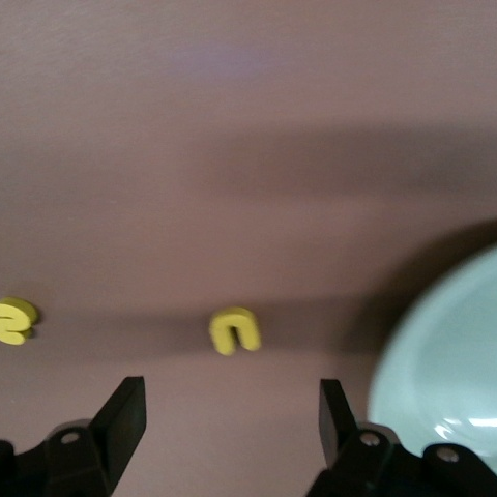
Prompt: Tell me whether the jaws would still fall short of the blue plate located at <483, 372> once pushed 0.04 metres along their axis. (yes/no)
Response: Yes

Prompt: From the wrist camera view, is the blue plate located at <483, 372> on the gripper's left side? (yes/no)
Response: No

